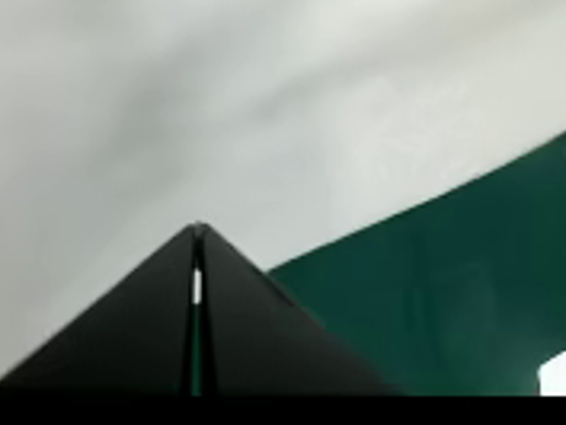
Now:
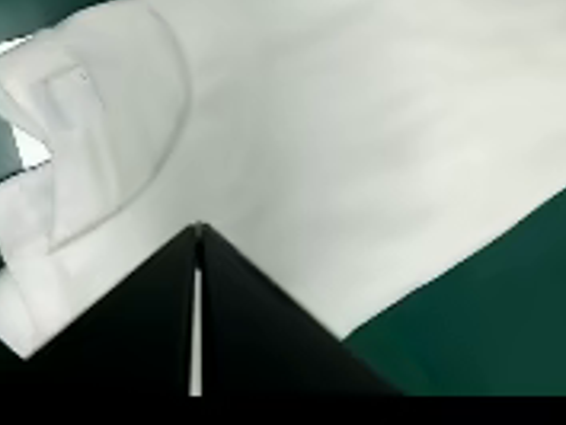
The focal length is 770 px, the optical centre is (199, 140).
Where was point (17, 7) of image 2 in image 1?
out of view
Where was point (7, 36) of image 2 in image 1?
out of view
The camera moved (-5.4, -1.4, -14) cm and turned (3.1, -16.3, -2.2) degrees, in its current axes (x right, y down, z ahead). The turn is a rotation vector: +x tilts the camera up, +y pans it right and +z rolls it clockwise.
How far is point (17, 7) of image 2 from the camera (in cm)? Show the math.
Match in image 1: out of view, so can't triangulate
Depth by eye ≈ 34.3 cm
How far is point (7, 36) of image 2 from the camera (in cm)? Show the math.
Match in image 1: out of view, so can't triangulate
Depth by eye ≈ 34.6 cm
